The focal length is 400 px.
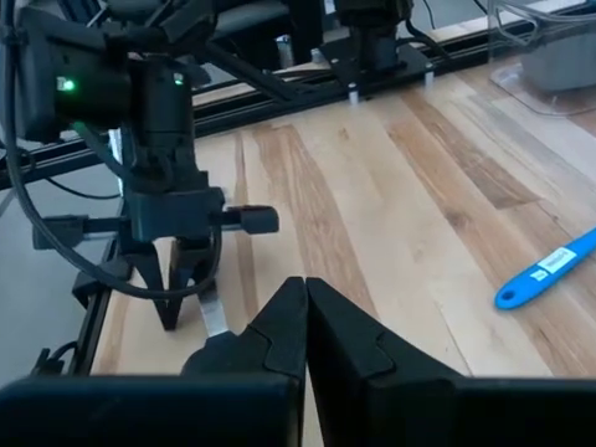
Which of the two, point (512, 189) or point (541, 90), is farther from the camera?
point (541, 90)

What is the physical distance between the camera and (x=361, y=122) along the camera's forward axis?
52.9 centimetres

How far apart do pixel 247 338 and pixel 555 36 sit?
490mm

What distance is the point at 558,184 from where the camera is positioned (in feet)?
1.239

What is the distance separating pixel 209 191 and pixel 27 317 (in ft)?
5.537

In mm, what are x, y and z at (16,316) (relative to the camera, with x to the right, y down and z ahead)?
(-1151, 378, 1557)

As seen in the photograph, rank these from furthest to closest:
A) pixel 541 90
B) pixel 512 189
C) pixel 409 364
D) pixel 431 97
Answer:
pixel 431 97 > pixel 541 90 > pixel 512 189 > pixel 409 364

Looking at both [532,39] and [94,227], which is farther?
[532,39]

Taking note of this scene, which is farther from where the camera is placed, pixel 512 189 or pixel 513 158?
pixel 513 158

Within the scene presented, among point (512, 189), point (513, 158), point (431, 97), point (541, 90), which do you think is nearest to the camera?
point (512, 189)

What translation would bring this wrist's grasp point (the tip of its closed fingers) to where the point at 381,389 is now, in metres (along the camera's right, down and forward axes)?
(0.008, 0.002, -0.057)

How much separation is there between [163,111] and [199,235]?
9.2 centimetres

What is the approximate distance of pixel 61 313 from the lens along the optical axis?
5.000 ft

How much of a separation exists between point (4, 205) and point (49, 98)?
8.719ft

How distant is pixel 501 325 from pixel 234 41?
72.9 centimetres

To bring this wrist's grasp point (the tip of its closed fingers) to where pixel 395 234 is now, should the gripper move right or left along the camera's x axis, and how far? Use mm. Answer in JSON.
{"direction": "right", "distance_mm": 83}

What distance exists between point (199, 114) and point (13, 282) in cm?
165.6

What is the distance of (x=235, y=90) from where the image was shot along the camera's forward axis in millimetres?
651

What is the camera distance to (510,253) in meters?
0.328

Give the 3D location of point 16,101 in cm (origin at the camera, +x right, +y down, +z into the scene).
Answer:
(-17.0, -7.4, 23.0)

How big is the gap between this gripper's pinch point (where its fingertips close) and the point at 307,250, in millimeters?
262

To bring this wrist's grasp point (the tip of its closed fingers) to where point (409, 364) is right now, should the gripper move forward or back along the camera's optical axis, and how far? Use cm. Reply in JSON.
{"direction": "back", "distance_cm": 4.8}

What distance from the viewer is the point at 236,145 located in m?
0.546

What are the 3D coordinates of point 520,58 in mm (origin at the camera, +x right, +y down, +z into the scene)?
(249, -185, 471)

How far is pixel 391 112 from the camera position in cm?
53.5

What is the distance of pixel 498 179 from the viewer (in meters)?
0.396

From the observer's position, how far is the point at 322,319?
78 mm
